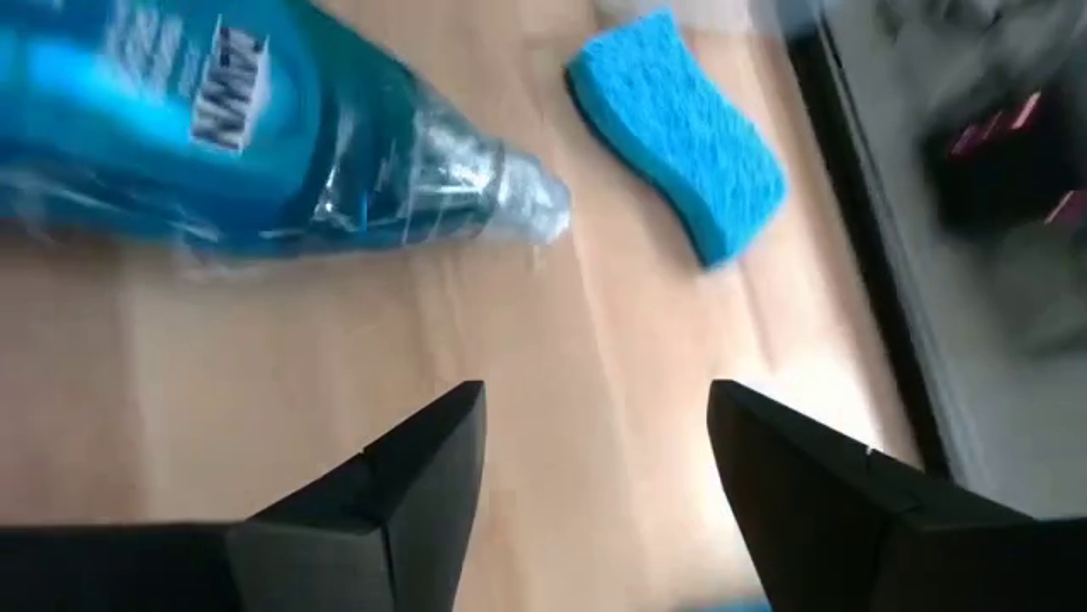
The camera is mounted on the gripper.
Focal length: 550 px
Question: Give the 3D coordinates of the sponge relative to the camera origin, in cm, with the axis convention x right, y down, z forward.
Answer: (5.3, -8.2, 23.1)

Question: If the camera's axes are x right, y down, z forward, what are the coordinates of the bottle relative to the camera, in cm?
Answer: (-7.0, -3.6, 11.5)

